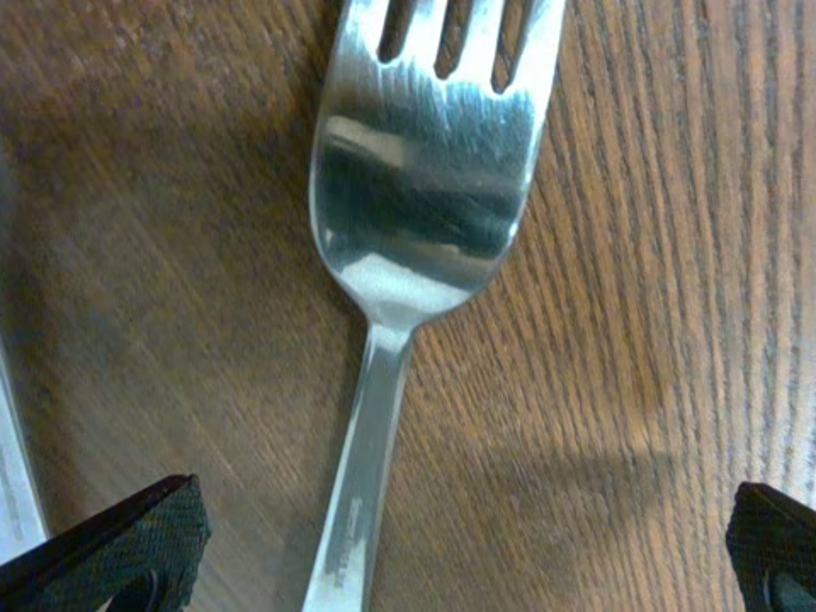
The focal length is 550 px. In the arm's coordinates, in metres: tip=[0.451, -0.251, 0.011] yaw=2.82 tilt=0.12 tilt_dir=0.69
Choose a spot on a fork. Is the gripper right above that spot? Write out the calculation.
Fork: at (427, 138)
Going straight down, the gripper lands at: (467, 439)
Error right in the image ~ -0.005 m
Error up in the image ~ 0.060 m
Image right, in the arm's axes = (cos(yaw), sin(yaw)) = (cos(2.82), sin(2.82)) = (-0.949, 0.316)
Image up, in the arm's axes = (-sin(yaw), cos(yaw)) = (-0.316, -0.949)
Move = error right * image right + error up * image up = -0.005 * (-0.949, 0.316) + 0.060 * (-0.316, -0.949) = (-0.014, -0.059) m
Target = tip + move = (0.451, -0.251) + (-0.014, -0.059) = (0.437, -0.310) m
Length of the move = sqrt((-0.014)**2 + (-0.059)**2) = 0.061 m
Lined up (within 0.02 m)? 0.061 >= 0.02, so no
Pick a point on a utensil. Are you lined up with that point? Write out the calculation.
Utensil: at (12, 504)
Going straight down, the gripper lands at: (467, 439)
Error right in the image ~ -0.103 m
Error up in the image ~ -0.025 m
Image right, in the arm's axes = (cos(yaw), sin(yaw)) = (cos(2.82), sin(2.82)) = (-0.949, 0.316)
Image up, in the arm's axes = (-sin(yaw), cos(yaw)) = (-0.316, -0.949)
Move = error right * image right + error up * image up = -0.103 * (-0.949, 0.316) + (-0.025) * (-0.316, -0.949) = (0.106, -0.009) m
Target = tip + move = (0.451, -0.251) + (0.106, -0.009) = (0.557, -0.260) m
Length of the move = sqrt(0.106**2 + (-0.009)**2) = 0.106 m
Lined up (within 0.02 m)? 0.106 >= 0.02, so no
